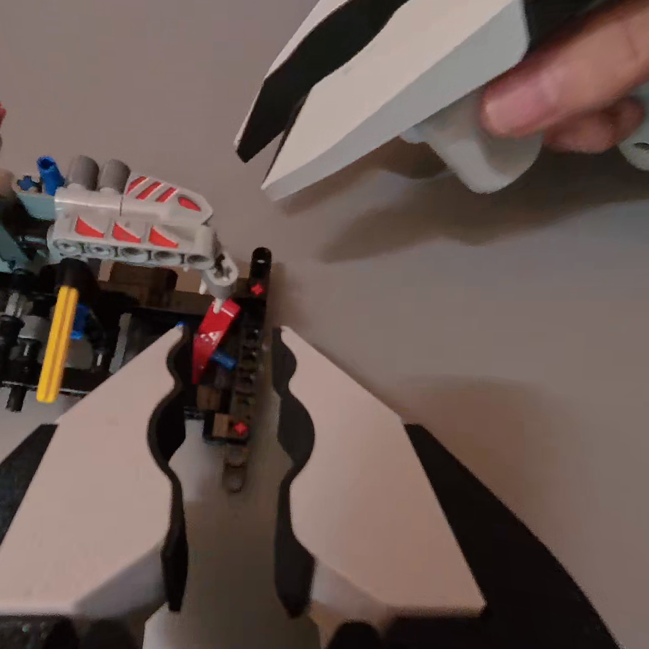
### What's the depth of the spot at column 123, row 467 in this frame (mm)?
77 millimetres

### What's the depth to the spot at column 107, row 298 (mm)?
145 millimetres

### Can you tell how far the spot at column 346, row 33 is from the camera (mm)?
147 millimetres

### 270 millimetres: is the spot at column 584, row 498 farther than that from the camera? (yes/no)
No

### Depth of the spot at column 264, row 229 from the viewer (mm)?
197 millimetres

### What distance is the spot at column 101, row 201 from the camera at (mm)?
109 millimetres

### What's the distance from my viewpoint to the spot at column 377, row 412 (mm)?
102 millimetres

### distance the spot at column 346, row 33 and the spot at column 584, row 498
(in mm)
161 millimetres

